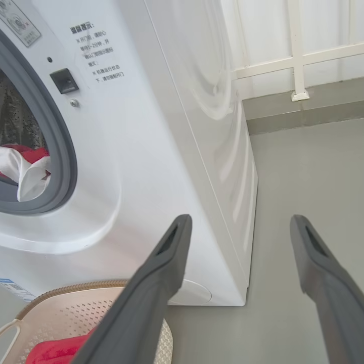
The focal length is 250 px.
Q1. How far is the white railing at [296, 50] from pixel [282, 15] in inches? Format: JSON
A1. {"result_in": 5.2}

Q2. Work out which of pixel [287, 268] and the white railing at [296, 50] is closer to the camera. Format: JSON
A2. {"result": "pixel [287, 268]"}

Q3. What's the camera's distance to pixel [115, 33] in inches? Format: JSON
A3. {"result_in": 8.3}

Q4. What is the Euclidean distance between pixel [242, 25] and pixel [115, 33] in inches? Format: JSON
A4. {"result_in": 34.1}

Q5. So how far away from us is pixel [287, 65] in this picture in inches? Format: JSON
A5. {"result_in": 34.3}

